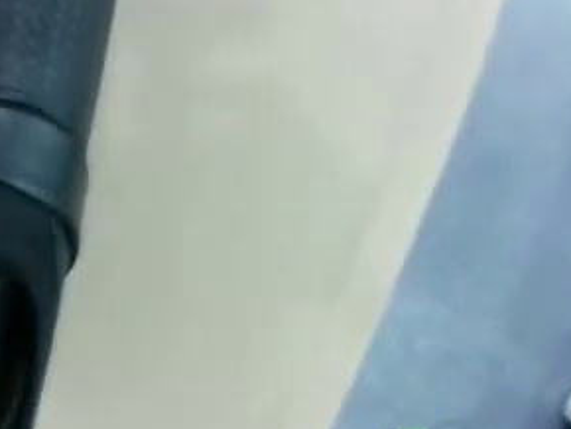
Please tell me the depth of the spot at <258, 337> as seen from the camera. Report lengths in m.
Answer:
0.317 m
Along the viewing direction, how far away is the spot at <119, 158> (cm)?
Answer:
26.9 cm
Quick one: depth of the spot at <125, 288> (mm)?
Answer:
283 mm
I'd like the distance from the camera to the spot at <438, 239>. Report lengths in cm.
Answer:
148.0 cm
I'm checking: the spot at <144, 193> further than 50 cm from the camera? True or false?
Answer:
false
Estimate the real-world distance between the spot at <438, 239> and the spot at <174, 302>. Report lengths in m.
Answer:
1.242 m
